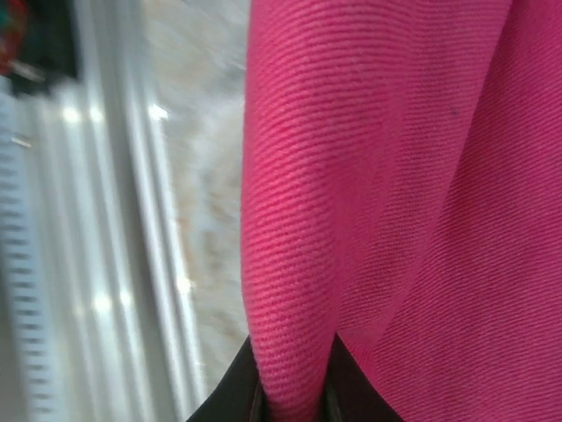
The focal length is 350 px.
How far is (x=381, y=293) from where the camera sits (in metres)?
0.11

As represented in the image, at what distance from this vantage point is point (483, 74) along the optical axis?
4.16 inches

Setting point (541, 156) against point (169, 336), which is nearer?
point (541, 156)

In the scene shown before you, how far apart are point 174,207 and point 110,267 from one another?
2.75 inches

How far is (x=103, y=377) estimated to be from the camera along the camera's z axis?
234mm

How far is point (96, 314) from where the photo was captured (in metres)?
0.23

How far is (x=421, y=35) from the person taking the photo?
8.8cm

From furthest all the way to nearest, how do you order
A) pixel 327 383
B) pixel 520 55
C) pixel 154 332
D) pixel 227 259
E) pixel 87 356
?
pixel 87 356, pixel 154 332, pixel 227 259, pixel 520 55, pixel 327 383

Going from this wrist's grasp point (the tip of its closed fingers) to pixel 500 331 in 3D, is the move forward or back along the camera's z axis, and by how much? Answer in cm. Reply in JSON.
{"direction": "forward", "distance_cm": 2.5}

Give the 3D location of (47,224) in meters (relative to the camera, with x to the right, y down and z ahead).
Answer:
(-0.171, 0.009, 0.247)

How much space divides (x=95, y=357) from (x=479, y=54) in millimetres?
275

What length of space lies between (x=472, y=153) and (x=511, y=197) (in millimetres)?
20

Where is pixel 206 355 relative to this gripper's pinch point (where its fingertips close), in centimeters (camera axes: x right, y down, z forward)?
(-4.7, 4.7, 10.2)

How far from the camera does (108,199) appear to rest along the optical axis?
0.22m

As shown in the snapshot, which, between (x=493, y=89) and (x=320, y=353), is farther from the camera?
(x=493, y=89)

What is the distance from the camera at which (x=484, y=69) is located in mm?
105

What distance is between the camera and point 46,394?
0.26 metres

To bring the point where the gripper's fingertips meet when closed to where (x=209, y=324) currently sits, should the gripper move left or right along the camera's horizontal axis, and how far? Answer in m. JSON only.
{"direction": "left", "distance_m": 0.044}

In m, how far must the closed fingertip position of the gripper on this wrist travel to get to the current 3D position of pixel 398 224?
0.05

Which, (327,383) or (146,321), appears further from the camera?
(146,321)

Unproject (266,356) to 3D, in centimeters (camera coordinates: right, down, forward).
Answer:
(-0.4, 2.8, 6.6)

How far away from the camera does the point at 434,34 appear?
3.60 inches

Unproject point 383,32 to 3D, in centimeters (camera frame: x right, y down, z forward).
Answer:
(2.0, -3.6, 6.9)

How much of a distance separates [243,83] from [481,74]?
0.11 m

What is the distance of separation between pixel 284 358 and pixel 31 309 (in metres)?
0.28

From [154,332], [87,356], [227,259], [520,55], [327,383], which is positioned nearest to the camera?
[327,383]

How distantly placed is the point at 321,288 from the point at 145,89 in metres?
0.18
